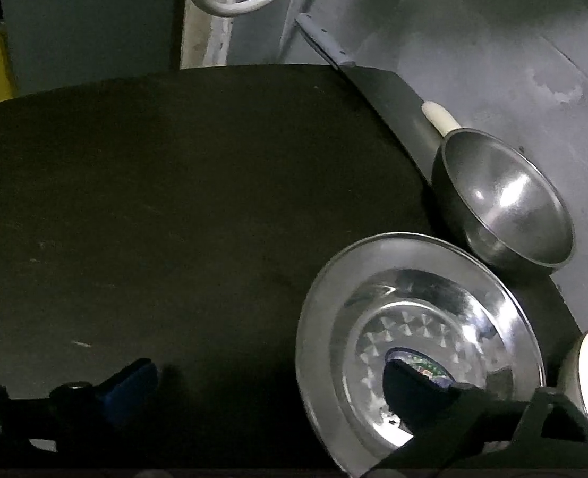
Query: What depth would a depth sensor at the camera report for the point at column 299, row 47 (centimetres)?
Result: 56.3
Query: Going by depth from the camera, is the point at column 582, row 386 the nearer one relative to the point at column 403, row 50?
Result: Yes.
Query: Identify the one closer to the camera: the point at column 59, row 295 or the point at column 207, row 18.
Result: point at column 59, row 295
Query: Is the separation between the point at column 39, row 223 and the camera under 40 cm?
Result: Yes.
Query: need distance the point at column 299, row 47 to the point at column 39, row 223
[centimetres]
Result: 48.8
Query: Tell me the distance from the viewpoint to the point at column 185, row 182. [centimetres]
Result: 24.5
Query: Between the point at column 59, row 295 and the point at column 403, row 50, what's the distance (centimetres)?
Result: 39.3
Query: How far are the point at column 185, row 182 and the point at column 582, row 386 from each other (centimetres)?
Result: 28.5
